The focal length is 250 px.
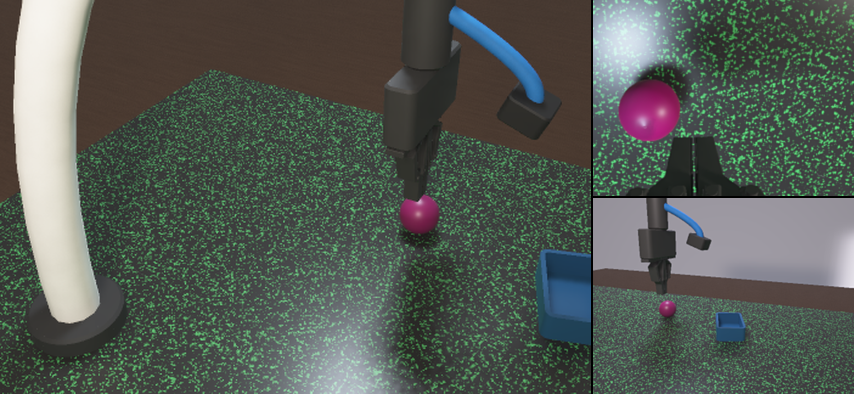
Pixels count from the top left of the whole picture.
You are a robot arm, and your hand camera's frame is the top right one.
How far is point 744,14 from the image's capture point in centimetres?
17.2

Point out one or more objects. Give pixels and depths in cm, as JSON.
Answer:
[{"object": "ball", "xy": [649, 110], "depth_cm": 15.3}]

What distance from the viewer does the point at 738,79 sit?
19.5 centimetres

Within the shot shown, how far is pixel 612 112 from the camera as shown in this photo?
0.637 ft

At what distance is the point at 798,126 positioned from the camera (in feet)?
0.732

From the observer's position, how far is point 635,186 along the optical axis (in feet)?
0.762

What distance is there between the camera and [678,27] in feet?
0.557
